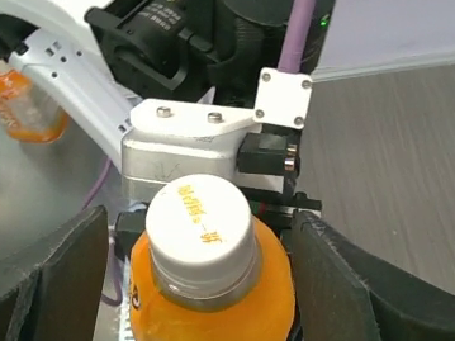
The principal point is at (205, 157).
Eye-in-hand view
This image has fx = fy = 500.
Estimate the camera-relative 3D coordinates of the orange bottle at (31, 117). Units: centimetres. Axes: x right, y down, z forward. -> (-26.0, -6.0, 73.5)
